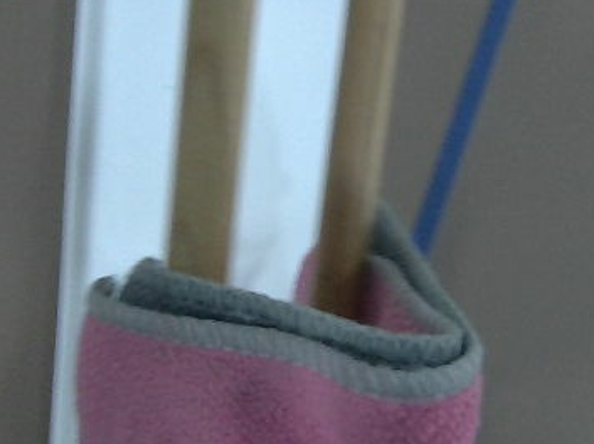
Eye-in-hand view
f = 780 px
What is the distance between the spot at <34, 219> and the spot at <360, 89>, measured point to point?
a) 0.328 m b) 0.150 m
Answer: b)
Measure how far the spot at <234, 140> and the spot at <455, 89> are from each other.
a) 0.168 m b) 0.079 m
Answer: a)
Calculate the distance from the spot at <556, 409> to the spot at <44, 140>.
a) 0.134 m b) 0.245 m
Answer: b)
